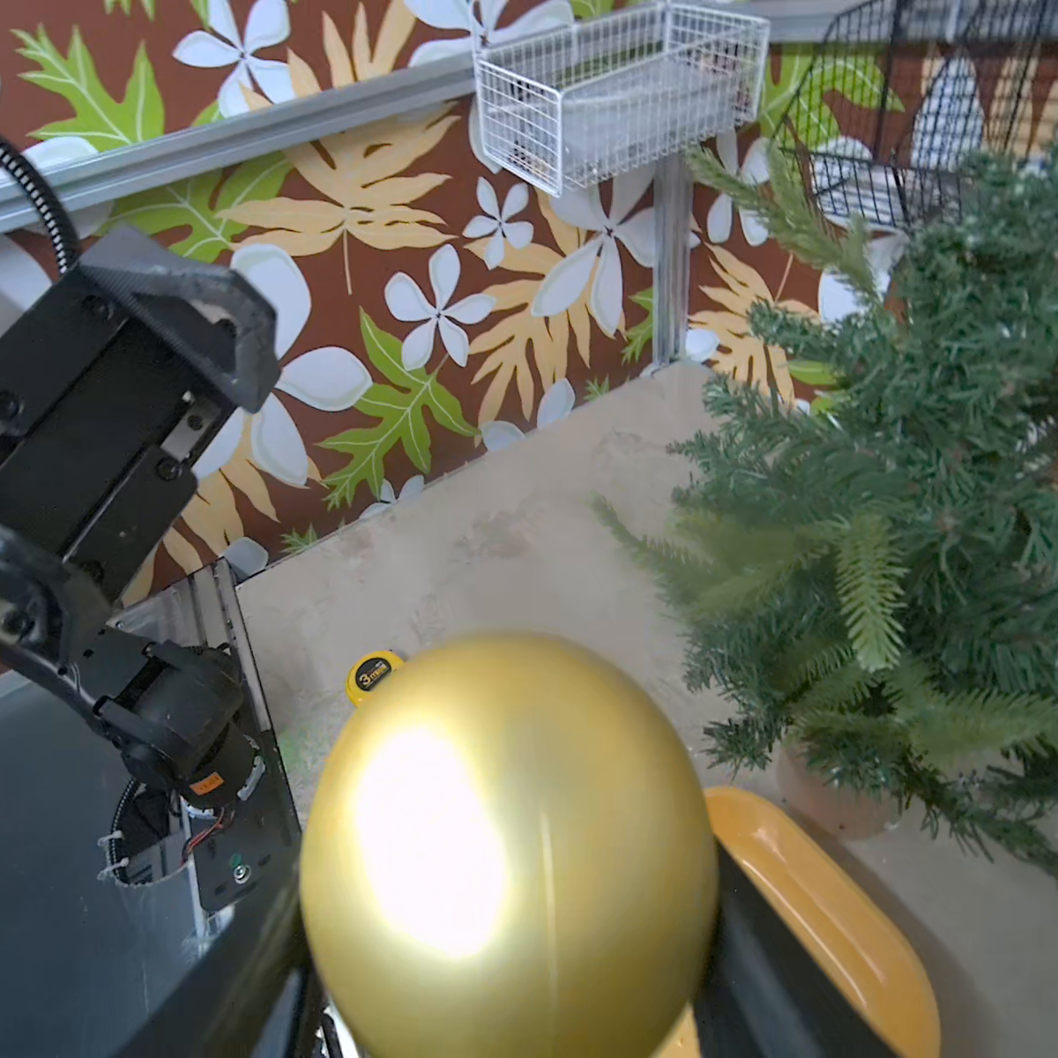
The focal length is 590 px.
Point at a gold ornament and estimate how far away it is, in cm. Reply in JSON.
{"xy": [512, 843], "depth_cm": 6.4}
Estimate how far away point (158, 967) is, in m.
0.437
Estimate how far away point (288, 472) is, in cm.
74.8
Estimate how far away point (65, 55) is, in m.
0.466
